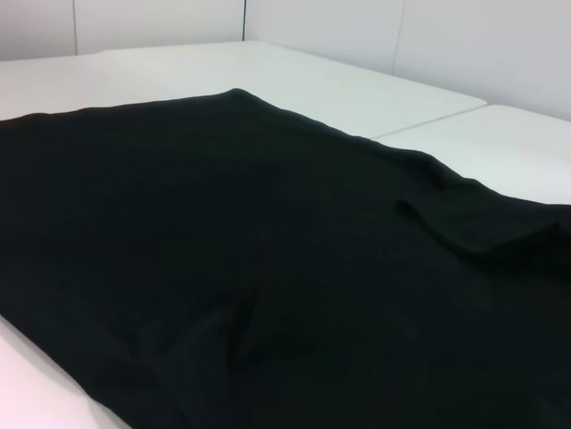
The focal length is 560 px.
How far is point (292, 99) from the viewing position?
2.872 ft

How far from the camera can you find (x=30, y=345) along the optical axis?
0.322m

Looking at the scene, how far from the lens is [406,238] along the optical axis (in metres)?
0.482

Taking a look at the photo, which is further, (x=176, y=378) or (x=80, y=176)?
(x=80, y=176)

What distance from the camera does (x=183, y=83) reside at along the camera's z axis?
2.913 ft

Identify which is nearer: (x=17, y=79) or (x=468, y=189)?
(x=468, y=189)

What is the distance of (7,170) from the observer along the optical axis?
1.738ft

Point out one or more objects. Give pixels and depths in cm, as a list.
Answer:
- pale wall [429,39]: 105.1 cm

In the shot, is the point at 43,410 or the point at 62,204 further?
the point at 62,204

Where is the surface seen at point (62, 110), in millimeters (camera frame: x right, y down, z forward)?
(-283, -132, 716)

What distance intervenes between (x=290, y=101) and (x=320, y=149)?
217 millimetres

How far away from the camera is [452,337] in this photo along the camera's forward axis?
36.5 cm

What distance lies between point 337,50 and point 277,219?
773 millimetres

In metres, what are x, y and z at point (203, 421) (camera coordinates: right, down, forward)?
(-0.041, 0.102, 0.280)

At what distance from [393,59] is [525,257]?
731 millimetres

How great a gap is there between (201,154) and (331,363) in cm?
35.0

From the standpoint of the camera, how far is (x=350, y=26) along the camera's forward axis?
1.146m

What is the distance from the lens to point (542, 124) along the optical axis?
880mm
